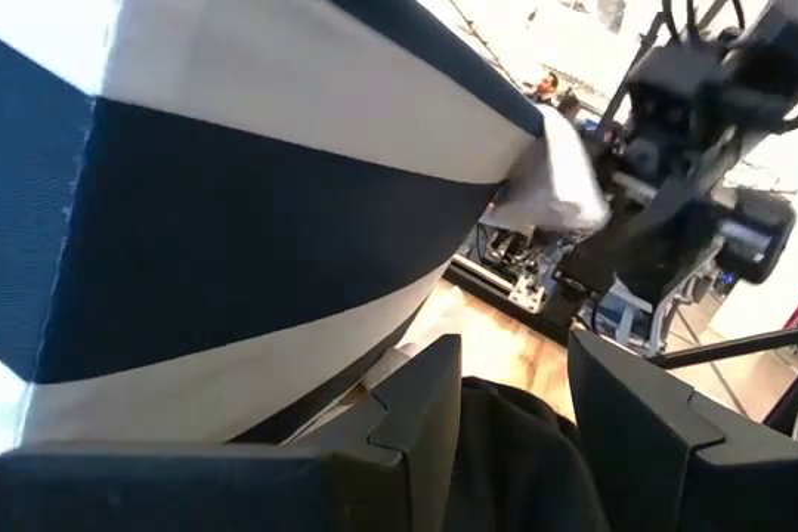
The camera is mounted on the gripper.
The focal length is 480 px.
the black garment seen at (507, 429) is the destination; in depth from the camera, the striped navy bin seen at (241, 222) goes farther
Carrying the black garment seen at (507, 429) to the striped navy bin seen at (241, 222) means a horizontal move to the left in the frame.
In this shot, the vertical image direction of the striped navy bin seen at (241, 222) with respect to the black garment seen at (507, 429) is up.
